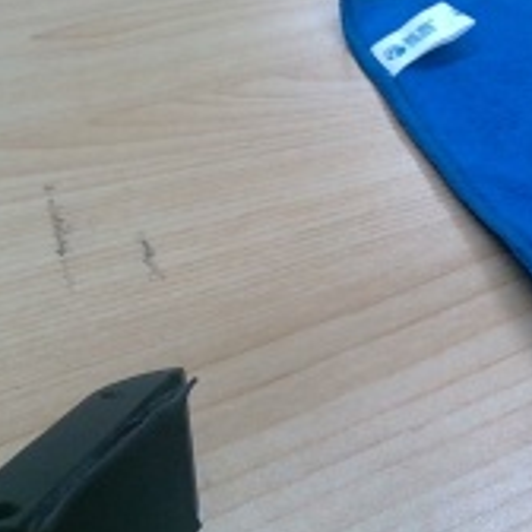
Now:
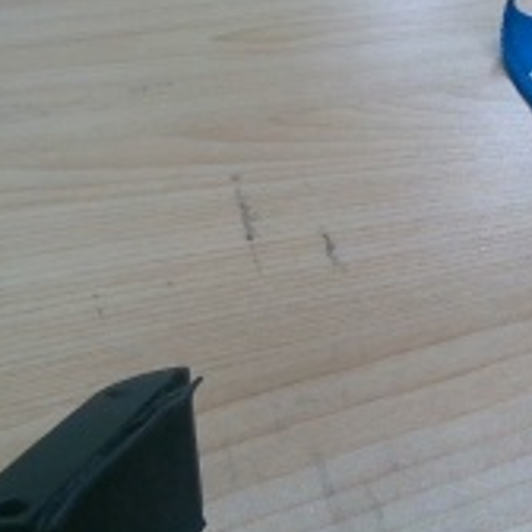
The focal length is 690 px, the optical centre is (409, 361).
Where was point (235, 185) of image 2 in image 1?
[49, 196]
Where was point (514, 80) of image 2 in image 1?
[355, 57]
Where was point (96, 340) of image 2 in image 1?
out of view
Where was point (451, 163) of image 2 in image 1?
[283, 151]
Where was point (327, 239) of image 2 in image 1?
[146, 245]
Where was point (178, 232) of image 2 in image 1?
out of view
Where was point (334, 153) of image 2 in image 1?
[157, 152]
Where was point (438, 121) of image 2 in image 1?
[272, 108]
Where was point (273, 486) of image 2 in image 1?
hidden
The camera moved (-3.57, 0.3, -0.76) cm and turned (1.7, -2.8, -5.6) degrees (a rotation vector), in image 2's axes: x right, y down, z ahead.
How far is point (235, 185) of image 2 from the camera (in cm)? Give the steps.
In image 1: (49, 196)
Lens distortion: small
With the camera's turn undone = (49, 196) rotated by (-1.7, 2.8, 5.6) degrees = (109, 189)
Parallax in x = 109 − 235 = -126 px
Pixels from centre = 109 − 409 = -300 px
Depth = (focal length × move right − pixels from centre × move ahead) ÷ parallax = (690 × (-3.57) − (-300) × (-0.76)) ÷ (-126) = (-2463.3 − 228) ÷ (-126) = -2691.3 ÷ (-126) = 21.4 cm
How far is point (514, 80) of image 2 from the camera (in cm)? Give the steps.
In image 1: (355, 57)
Lens distortion: small
With the camera's turn undone = (355, 57) rotated by (-1.7, 2.8, 5.6) degrees = (418, 79)
Parallax in x = 418 − 514 = -96 px
Pixels from centre = 418 − 409 = 9 px
Depth = (focal length × move right − pixels from centre × move ahead) ÷ parallax = (690 × (-3.57) − 9 × (-0.76)) ÷ (-96) = (-2463.3 − (-6.84)) ÷ (-96) = -2456.46 ÷ (-96) = 25.6 cm
